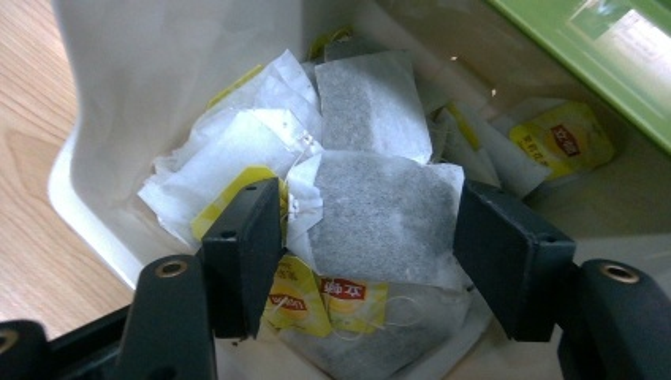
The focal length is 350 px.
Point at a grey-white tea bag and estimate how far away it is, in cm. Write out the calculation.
Position in the image: (371, 106)
Endpoints: (324, 114), (422, 105)
Span in the image = sqrt((422 - 324)^2 + (114 - 105)^2) = 98 px
Actual span ≈ 3.8 cm
Distance = focal length * actual span / span in the image = 350 * 3.8 / 98 = 13.6 cm
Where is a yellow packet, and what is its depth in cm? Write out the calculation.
Position in the image: (562, 138)
Endpoints: (547, 113), (575, 173)
Span in the image = sqrt((575 - 547)^2 + (173 - 113)^2) = 66 px
Actual span ≈ 2.8 cm
Distance = focal length * actual span / span in the image = 350 * 2.8 / 66 = 14.8 cm
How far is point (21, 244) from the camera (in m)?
0.134
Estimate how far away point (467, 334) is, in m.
0.114
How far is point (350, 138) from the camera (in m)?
0.125
